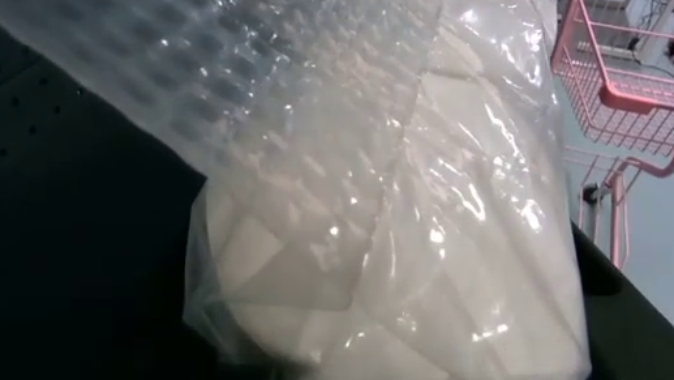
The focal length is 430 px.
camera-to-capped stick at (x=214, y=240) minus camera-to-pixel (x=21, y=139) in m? I can't find the capped stick in this picture.
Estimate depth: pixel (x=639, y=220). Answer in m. The depth is 1.42 m.
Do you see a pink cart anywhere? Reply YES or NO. YES
